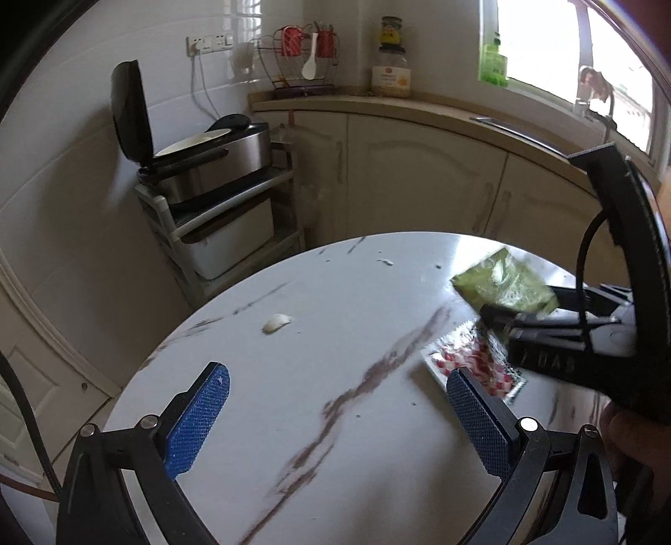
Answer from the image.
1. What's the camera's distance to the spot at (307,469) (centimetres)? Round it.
15 centimetres
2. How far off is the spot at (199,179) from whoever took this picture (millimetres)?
594 millimetres
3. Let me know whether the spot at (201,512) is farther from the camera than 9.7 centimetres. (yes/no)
yes
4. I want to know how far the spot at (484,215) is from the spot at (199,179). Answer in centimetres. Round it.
71 centimetres
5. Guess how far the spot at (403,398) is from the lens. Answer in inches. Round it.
7 inches
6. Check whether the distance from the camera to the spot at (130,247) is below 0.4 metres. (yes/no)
no
